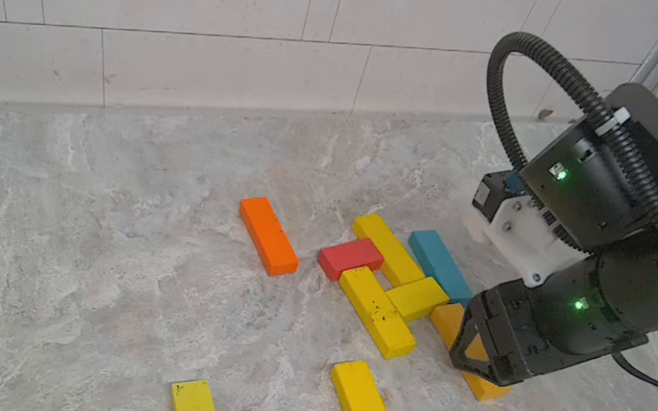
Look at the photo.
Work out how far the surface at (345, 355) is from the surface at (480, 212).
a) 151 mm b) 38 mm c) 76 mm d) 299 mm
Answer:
a) 151 mm
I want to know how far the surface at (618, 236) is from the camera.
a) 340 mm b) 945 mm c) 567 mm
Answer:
a) 340 mm
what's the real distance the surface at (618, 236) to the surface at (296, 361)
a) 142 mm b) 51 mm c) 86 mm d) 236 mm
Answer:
d) 236 mm
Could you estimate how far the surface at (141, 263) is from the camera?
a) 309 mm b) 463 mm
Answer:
b) 463 mm
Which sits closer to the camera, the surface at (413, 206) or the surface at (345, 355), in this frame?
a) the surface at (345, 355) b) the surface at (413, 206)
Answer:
a) the surface at (345, 355)
